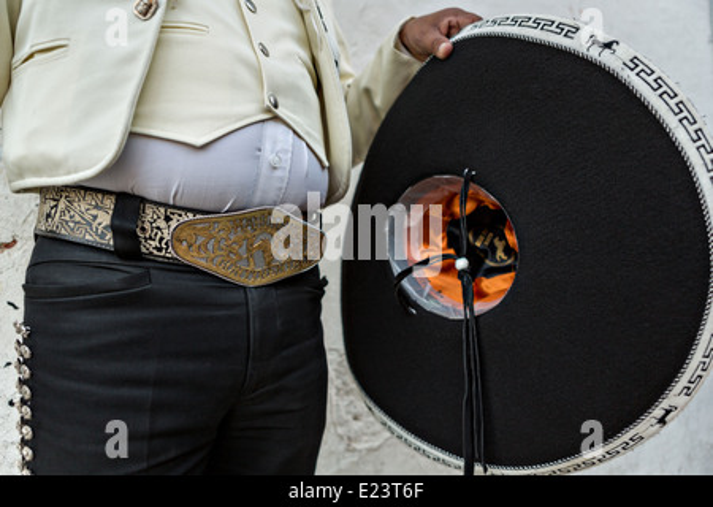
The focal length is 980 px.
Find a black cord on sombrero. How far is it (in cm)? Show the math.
Position in the image: (468, 341)
Edge pixels: (465, 173), (474, 471)
Size in the image = sqrt((474 - 465)^2 + (471 - 173)^2) = 298 px
Real size ≈ 38.0 cm
Depth = focal length * real size / size in the image = 980 * 38.0 / 298 = 125.0 cm
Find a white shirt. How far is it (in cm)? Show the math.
Position in the image: (219, 170)
Edge pixels: (83, 182), (324, 170)
Size in the image = sqrt((324 - 83)^2 + (182 - 170)^2) = 241 px
Real size ≈ 29.1 cm
Depth = focal length * real size / size in the image = 980 * 29.1 / 241 = 118.3 cm
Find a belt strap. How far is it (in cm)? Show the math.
Position in the image: (184, 235)
Edge pixels: (38, 213), (320, 257)
Size in the image = sqrt((320 - 38)^2 + (257 - 213)^2) = 285 px
Real size ≈ 34.6 cm
Depth = focal length * real size / size in the image = 980 * 34.6 / 285 = 119.0 cm
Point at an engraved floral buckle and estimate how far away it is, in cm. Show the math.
Position in the image: (249, 246)
Edge pixels: (170, 243), (324, 247)
Size in the image = sqrt((324 - 170)^2 + (247 - 243)^2) = 154 px
Real size ≈ 19.1 cm
Depth = focal length * real size / size in the image = 980 * 19.1 / 154 = 121.5 cm
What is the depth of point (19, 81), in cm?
118.8
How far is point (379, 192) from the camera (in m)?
1.410
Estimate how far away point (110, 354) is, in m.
1.157
